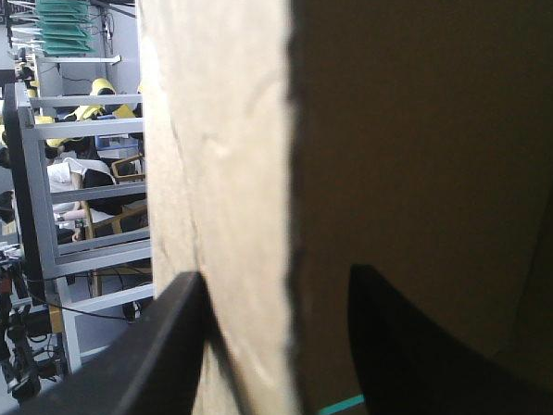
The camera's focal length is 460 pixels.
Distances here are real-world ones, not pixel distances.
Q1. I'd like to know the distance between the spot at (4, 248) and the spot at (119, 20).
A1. Straight line: 211.9 cm.

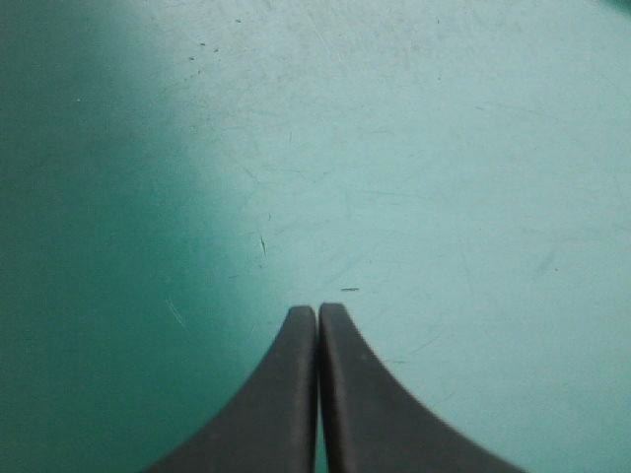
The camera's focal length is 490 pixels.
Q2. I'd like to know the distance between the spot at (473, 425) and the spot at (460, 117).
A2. Straight line: 16.4 cm.

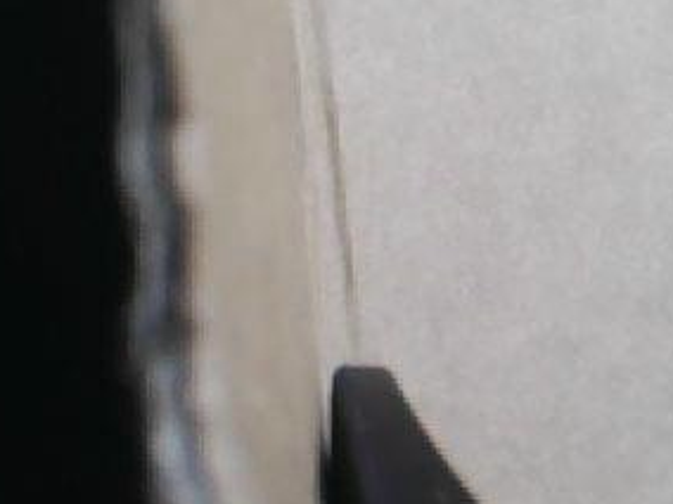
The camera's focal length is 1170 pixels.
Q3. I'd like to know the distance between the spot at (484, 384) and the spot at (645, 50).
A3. Straight line: 5.3 cm.

